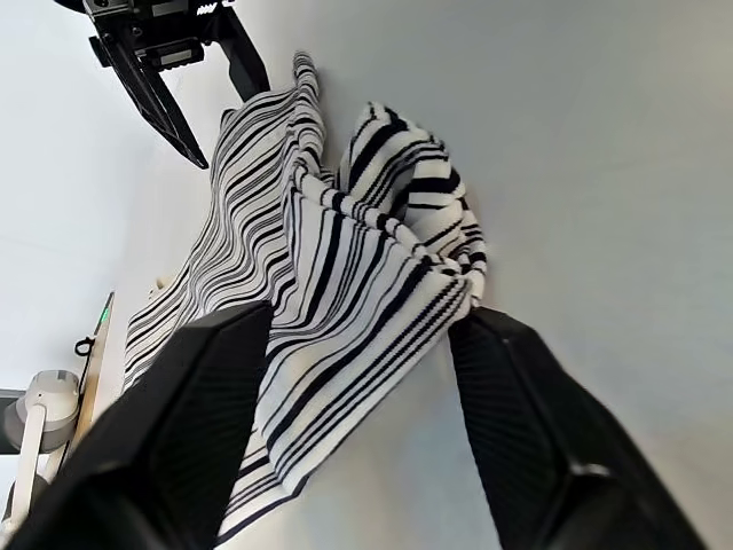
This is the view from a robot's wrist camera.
Is point <341, 361> nearer the camera than point <474, 243> is?
Nope.

Estimate, in the real 3D scene, the distance from point <341, 361> to point <276, 109>. Answer in centimeters. Digits only.
17.0

Looking at this photo, what's the depth of point <276, 109>? Answer in centimeters. Digits only.
21.0

distance camera point <482, 276>
Answer in centimeters. Digits only.
9.2

how far is it point <156, 329> to point <481, 225>
Answer in centimeters. Digits only.
27.8

